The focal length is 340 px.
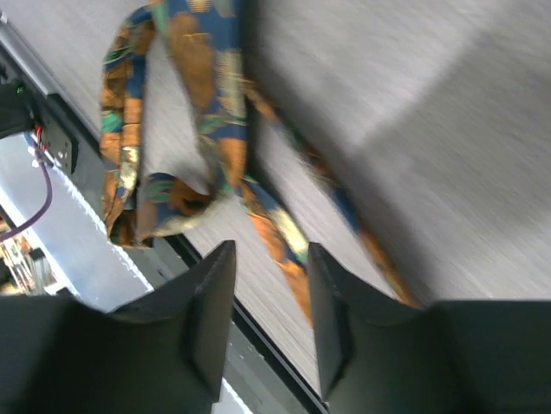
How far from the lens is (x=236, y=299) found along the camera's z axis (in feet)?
1.124

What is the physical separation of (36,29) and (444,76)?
412 mm

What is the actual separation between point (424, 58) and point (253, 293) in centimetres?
23.3

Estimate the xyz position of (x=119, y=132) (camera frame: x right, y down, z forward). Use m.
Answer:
(-0.139, -0.067, 0.303)

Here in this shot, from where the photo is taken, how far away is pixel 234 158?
0.213 metres

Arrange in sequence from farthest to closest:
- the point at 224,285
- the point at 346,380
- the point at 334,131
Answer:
the point at 334,131 > the point at 224,285 > the point at 346,380

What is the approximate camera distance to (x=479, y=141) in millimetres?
148

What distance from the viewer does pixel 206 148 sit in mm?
237

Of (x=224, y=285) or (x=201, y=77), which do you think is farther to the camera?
(x=201, y=77)

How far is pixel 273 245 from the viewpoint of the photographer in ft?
0.813

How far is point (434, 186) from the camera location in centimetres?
16.8

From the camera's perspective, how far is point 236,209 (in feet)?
0.896

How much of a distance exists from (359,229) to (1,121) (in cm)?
43.6

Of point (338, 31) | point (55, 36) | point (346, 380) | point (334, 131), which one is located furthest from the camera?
point (55, 36)

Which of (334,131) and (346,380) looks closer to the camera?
(346,380)

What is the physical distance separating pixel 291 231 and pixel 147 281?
0.947ft

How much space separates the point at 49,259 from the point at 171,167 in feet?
2.120

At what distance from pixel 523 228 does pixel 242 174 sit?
15.6 cm

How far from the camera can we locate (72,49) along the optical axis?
330 mm

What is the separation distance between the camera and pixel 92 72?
0.325 meters

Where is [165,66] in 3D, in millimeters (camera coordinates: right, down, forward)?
(-83, -106, 256)

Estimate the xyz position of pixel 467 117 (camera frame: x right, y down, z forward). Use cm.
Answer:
(8.4, -3.9, 14.7)
